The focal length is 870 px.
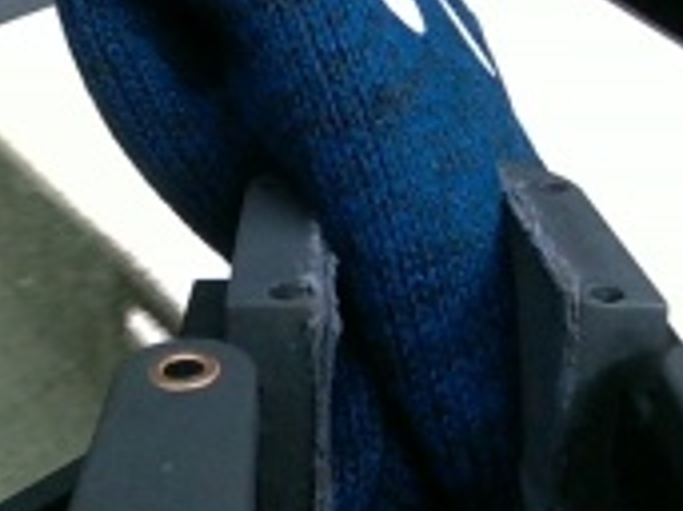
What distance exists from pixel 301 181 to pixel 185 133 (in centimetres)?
2.2

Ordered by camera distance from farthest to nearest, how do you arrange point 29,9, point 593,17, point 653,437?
point 29,9, point 593,17, point 653,437

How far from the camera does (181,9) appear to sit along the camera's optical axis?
10.8cm

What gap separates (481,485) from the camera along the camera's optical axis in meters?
0.093

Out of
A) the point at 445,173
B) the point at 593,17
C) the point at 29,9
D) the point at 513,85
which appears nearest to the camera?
the point at 445,173

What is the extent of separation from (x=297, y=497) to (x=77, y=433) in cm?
34.0

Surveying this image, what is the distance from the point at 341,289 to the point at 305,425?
0.018 meters

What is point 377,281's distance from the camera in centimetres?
9.1

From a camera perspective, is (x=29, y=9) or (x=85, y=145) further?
(x=29, y=9)

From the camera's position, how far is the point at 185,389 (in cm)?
6.9

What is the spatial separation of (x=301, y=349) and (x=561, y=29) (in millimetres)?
666

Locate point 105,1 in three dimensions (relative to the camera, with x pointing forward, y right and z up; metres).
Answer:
(0.103, -0.029, 0.031)

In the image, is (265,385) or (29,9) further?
(29,9)

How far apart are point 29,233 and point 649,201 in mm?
403

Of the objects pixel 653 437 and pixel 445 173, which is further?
pixel 445 173

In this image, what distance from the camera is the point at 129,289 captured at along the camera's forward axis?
0.325 m

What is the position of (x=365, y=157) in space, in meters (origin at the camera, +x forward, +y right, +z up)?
(0.091, 0.002, 0.010)

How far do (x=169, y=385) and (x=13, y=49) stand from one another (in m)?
0.540

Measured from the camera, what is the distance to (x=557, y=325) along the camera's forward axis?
0.268 feet

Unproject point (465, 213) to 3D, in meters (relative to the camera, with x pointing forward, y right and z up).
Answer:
(0.094, 0.013, 0.005)

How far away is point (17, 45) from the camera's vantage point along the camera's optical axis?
0.552 meters

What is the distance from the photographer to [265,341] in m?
0.078

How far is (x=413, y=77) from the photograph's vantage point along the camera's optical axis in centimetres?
9.7
